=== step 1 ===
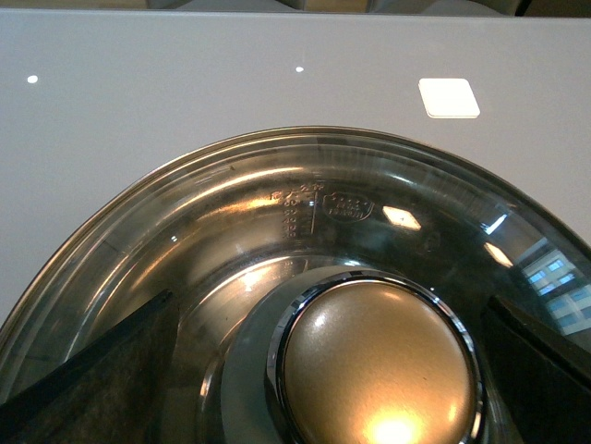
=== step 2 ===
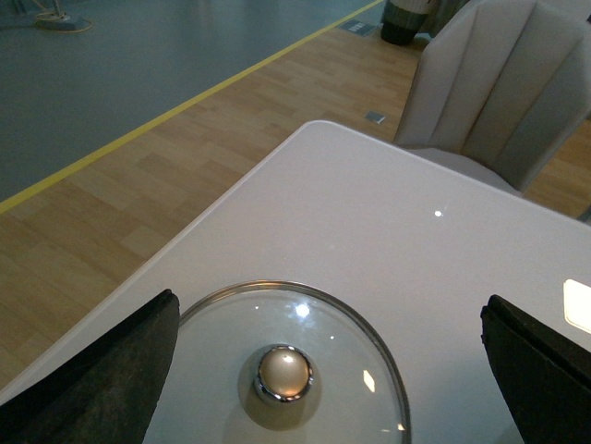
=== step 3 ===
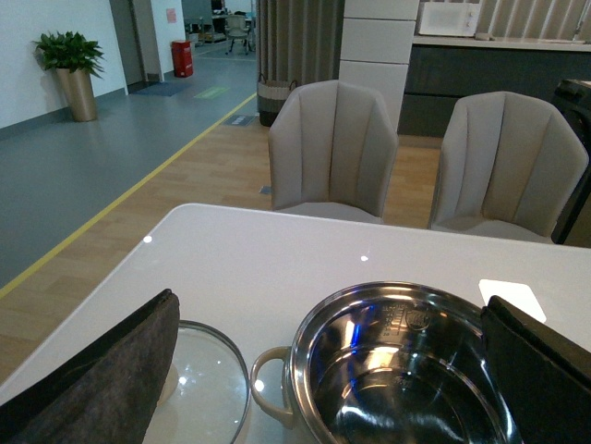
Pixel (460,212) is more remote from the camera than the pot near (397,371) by 98 cm.
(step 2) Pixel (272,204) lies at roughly 52 cm from the camera.
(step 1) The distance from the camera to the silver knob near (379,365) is 8 cm.
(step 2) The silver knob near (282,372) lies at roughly 28 cm from the camera.
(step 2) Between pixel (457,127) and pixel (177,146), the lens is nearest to pixel (457,127).
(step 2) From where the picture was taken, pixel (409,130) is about 122 cm away.
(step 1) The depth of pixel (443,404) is 7 cm.
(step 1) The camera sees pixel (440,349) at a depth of 8 cm.
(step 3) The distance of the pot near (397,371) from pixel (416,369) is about 2 cm.
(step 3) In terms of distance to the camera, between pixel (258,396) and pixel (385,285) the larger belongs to pixel (385,285).
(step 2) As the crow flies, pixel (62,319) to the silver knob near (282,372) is 115 cm.
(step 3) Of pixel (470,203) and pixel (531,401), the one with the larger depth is pixel (470,203).
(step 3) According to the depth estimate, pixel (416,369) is 43 cm from the camera.
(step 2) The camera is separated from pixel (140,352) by 8 cm.
